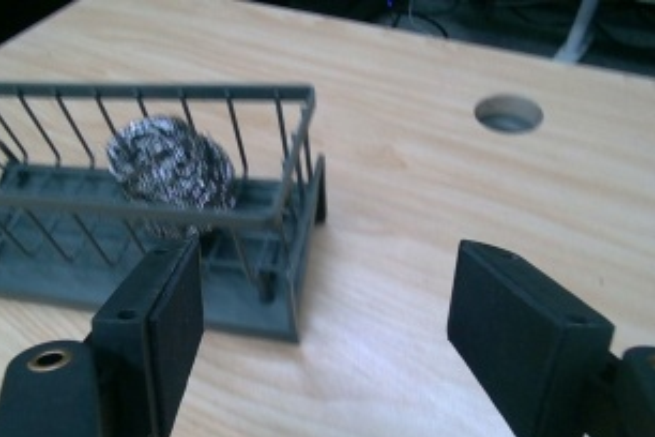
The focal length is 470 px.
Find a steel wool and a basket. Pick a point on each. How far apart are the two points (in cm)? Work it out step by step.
Steel wool: pixel (168, 163), depth ≈ 22.9 cm
Basket: pixel (101, 95), depth ≈ 26.3 cm
Difference across the image ≈ 6.6 cm
Depth difference = 26.3 - 22.9 = 3.4 cm
Straight-line distance = √(difference across the image² + depth difference²) = √(6.6² + 3.4²) = 7.4 cm
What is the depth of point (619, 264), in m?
0.267
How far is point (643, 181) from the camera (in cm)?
30.2
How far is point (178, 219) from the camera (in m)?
0.197
